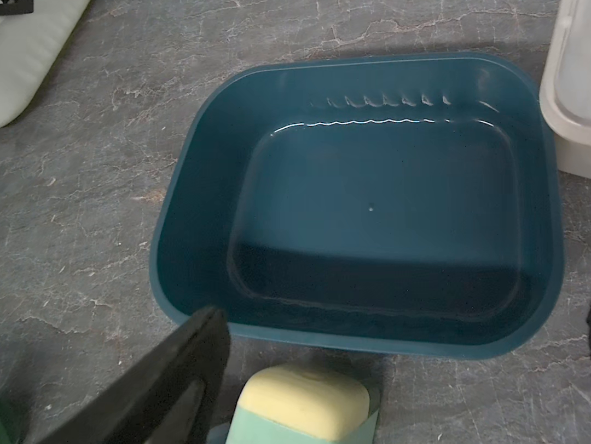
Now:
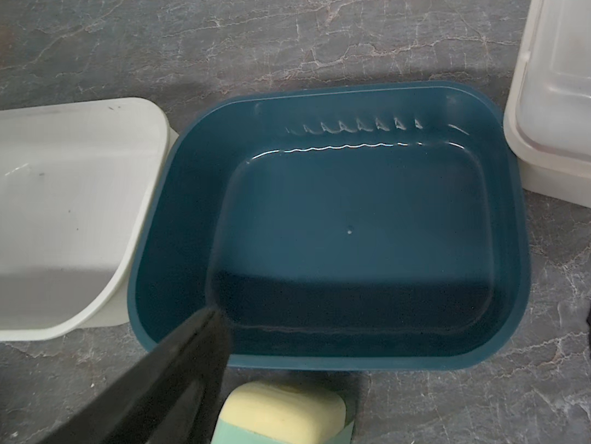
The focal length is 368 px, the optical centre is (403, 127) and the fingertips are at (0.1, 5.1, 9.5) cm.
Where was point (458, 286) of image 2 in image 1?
[485, 271]
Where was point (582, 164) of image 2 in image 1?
out of view
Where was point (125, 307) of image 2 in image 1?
[149, 284]
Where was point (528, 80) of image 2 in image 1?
[570, 46]
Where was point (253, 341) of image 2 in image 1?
[274, 314]
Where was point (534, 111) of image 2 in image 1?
[577, 80]
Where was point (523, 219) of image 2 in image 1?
[559, 202]
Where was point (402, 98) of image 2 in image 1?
[430, 71]
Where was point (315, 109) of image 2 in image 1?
[340, 82]
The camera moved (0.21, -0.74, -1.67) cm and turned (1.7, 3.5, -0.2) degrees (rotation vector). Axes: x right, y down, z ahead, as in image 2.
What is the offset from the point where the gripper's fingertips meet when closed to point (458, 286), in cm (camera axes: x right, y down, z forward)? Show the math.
In image 1: (485, 271)
Lens distortion: small
With the camera's turn undone = (485, 271) rotated by (-1.7, -3.5, 0.2) degrees = (462, 282)
Parallax in x = 462 - 458 = 4 px, too small to triangulate
Depth by eye ~ 25.8 cm
Right of the camera ~ 3.9 cm
Down from the camera ~ 10.4 cm
Offset = (right, down, depth) - fingertips = (3.9, 10.4, 25.8) - (0.1, 5.1, 9.5) = (3.8, 5.3, 16.3) cm
Is that point where the fingertips would close? no
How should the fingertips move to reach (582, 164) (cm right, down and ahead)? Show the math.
In image 1: out of view, so can't triangulate
Depth by eye ~ 21.2 cm
Right of the camera = (x - centre x) * depth / focal length = (582 - 403) * 21.2 / 368 = 10.3 cm
Down from the camera = (y - centre y) * depth / focal length = (164 - 127) * 21.2 / 368 = 2.1 cm
Offset = (right, down, depth) - fingertips = (10.3, 2.1, 21.2) - (0.1, 5.1, 9.5) = (10.2, -3.0, 11.7) cm
Is that point where the fingertips would close? no
